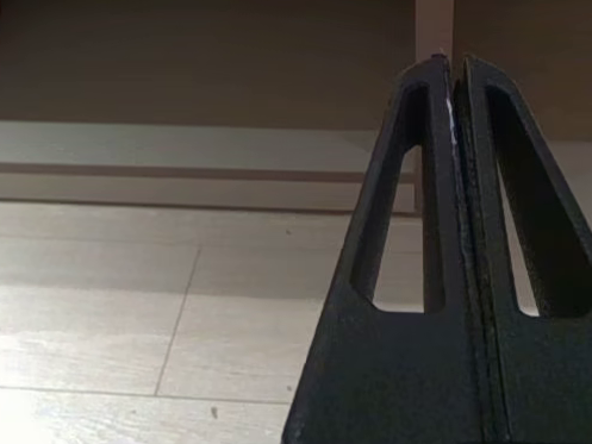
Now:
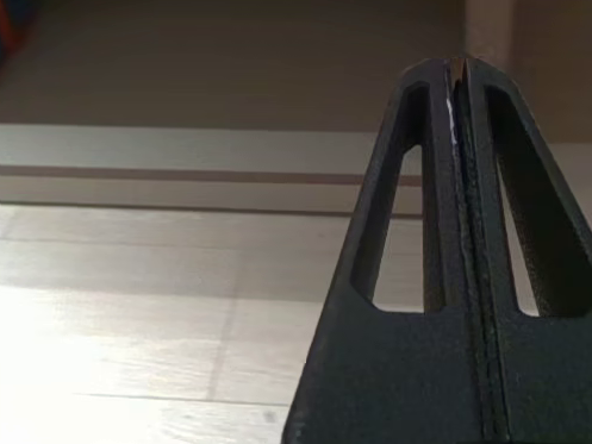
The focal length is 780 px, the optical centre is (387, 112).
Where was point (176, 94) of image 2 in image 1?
[135, 90]
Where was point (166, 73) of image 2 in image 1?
[126, 69]
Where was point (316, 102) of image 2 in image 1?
[273, 99]
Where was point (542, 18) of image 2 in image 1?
[507, 15]
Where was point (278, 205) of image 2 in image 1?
[233, 201]
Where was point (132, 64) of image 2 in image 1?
[93, 61]
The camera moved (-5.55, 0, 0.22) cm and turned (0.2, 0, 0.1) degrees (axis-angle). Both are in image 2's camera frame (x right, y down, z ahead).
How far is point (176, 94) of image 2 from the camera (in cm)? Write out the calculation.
Match in image 1: (135, 90)
Lens distortion: small
Corrected for the turn = (135, 90) rotated by (-0.2, 0, -0.1) degrees = (135, 93)
Parallax in x = 135 − 176 = -41 px
Pixels from centre = 135 − 387 = -252 px
Depth = (focal length × move right − pixels from centre × move ahead) / parallax = (780 × (-5.55) − (-252) × 0.22) / (-41) = (-4329 − (-55.44)) / (-41) = -4273.56 / (-41) = 104.2 cm
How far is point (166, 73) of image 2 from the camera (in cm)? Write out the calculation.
Match in image 1: (126, 69)
Lens distortion: small
Corrected for the turn = (126, 69) rotated by (-0.2, 0, -0.1) degrees = (126, 72)
Parallax in x = 126 − 166 = -40 px
Pixels from centre = 126 − 387 = -261 px
Depth = (focal length × move right − pixels from centre × move ahead) / parallax = (780 × (-5.55) − (-261) × 0.22) / (-40) = (-4329 − (-57.42)) / (-40) = -4271.58 / (-40) = 106.8 cm
